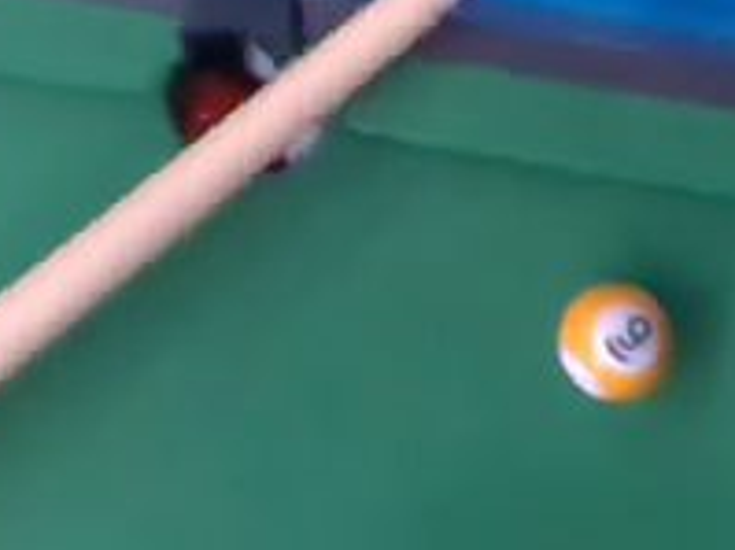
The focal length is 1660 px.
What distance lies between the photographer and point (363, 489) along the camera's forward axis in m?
0.399

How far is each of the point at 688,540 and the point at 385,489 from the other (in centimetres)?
7.3

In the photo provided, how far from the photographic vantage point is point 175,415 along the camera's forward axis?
0.399m

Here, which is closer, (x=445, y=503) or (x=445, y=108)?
(x=445, y=108)

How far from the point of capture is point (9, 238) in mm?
390

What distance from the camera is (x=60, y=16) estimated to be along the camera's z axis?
35.8 cm

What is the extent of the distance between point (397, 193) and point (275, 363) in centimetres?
5.0

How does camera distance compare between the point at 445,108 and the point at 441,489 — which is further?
the point at 441,489

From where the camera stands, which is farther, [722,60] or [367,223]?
[367,223]

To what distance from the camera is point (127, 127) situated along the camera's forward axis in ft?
1.249

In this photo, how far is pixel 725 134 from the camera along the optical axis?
1.161ft

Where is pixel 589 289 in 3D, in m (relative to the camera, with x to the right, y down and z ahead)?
(0.050, 0.003, 0.371)

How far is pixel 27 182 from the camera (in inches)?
15.22

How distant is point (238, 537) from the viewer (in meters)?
0.405

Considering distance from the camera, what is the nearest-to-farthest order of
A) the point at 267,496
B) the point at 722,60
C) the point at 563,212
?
the point at 722,60 → the point at 563,212 → the point at 267,496

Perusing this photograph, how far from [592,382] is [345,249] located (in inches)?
2.56

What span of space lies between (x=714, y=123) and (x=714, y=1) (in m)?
0.072

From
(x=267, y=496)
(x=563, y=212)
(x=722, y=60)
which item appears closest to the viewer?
(x=722, y=60)

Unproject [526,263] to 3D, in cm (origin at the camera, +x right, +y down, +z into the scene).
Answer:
(3.6, -0.3, 38.1)

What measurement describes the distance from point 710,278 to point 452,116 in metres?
0.073

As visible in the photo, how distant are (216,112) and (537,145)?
71mm

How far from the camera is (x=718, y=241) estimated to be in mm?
376

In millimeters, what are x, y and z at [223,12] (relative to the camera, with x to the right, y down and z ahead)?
(-30, -55, 354)
